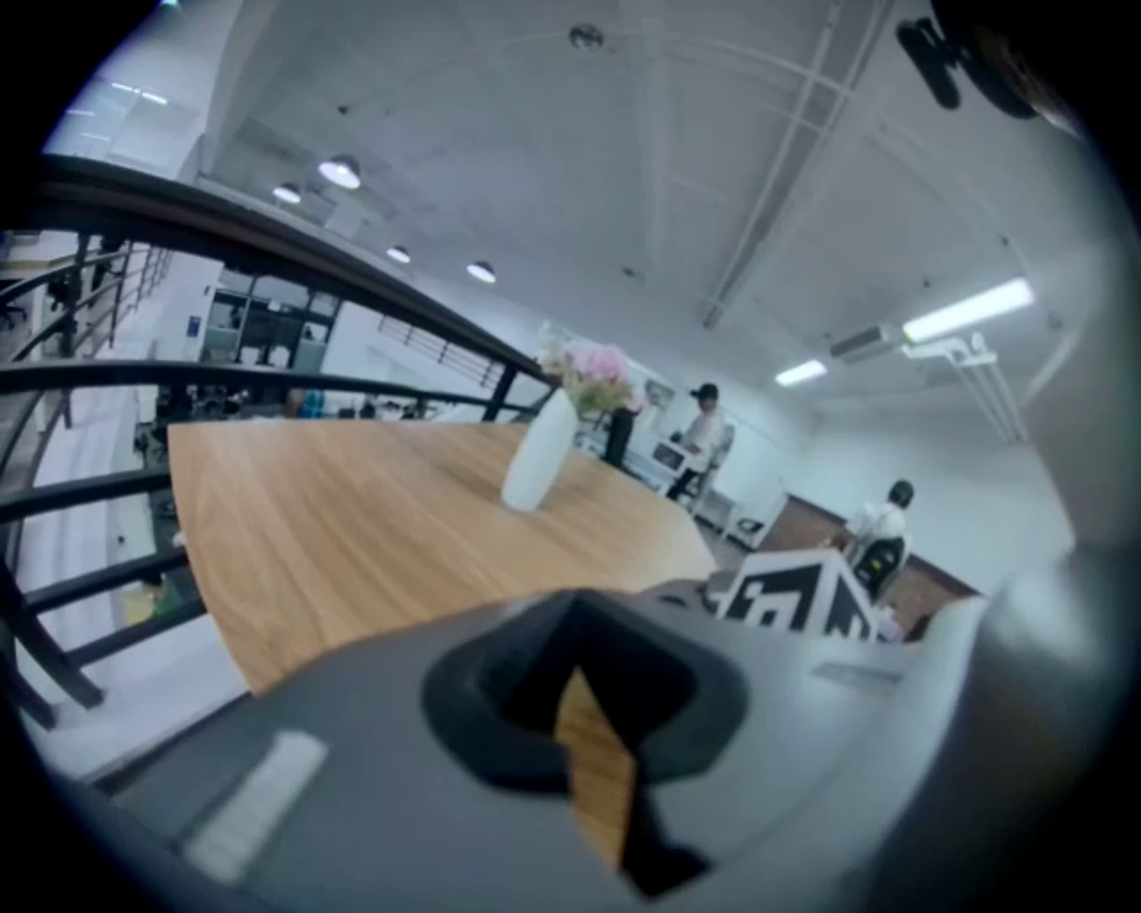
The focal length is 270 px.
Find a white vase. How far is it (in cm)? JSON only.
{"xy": [548, 439], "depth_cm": 40.0}
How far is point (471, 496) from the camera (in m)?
0.388
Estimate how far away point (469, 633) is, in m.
0.061
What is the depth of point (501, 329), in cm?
489.8
